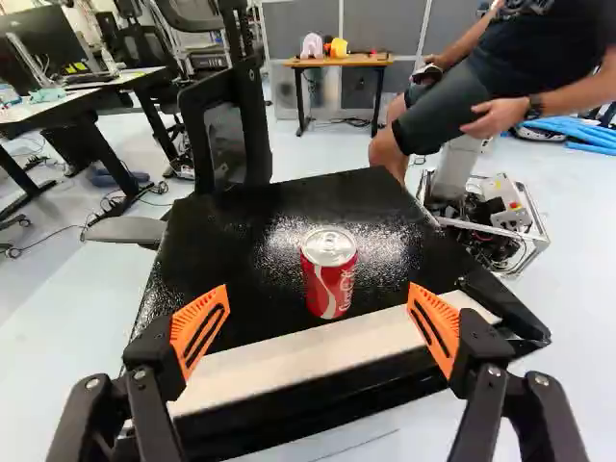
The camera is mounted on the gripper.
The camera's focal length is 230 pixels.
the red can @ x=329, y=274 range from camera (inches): 8.4
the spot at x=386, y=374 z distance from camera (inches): 9.4
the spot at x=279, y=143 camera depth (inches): 104.4
